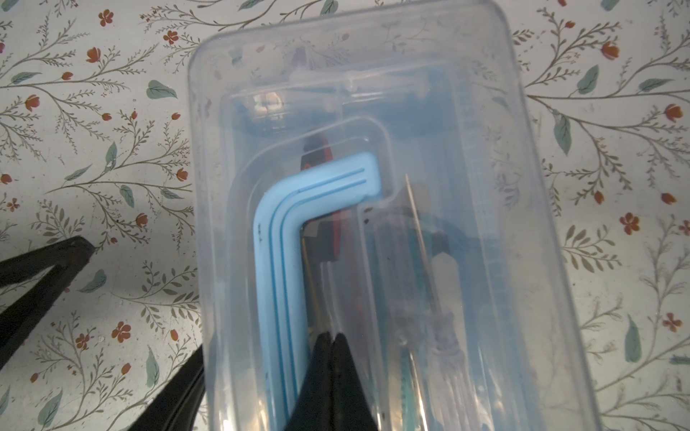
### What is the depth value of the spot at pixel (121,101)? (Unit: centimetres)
23.9 cm

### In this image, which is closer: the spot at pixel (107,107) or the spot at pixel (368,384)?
the spot at pixel (368,384)

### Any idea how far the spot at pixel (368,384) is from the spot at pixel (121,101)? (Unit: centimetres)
31.7 cm

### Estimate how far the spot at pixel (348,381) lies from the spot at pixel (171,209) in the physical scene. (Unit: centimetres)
22.4 cm

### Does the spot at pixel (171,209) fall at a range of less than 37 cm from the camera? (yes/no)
yes

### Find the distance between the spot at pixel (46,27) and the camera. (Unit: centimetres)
25.1 cm

